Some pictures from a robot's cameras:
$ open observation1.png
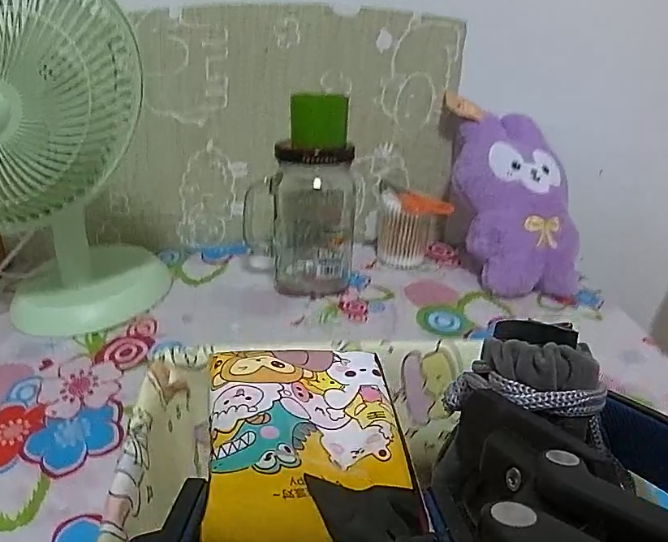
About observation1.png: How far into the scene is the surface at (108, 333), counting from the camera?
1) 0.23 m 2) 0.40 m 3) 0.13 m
2)
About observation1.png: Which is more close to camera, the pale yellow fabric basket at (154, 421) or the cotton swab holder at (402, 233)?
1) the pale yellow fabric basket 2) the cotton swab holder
1)
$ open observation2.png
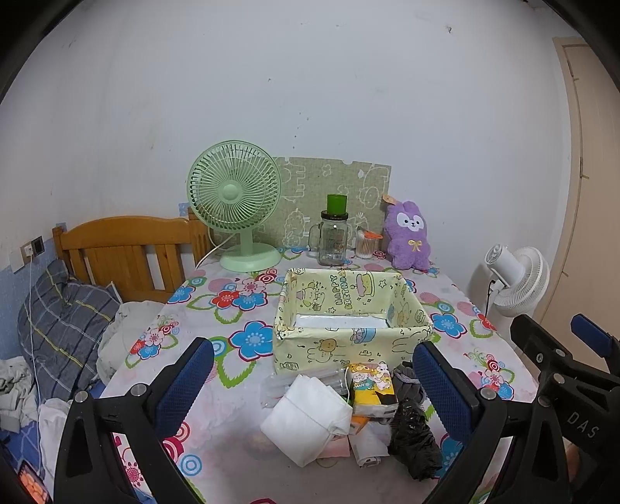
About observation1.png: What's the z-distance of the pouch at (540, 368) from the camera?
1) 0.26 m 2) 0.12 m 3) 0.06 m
2)
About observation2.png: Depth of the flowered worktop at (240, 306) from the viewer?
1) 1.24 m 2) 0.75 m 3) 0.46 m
3)
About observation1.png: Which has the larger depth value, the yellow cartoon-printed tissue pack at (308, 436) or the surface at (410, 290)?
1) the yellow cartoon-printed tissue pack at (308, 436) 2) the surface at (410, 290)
2)
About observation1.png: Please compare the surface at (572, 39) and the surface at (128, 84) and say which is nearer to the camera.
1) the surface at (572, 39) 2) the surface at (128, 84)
2)
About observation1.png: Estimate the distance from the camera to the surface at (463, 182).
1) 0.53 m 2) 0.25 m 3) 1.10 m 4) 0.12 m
1)
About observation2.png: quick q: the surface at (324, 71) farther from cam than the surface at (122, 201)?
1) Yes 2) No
2)
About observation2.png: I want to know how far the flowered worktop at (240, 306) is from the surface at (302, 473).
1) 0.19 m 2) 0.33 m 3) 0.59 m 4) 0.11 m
2)
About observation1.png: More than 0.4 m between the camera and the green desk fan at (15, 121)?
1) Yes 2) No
2)
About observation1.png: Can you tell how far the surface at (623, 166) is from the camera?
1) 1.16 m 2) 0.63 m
2)
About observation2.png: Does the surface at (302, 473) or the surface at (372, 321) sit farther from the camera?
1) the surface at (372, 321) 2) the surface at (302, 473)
1)
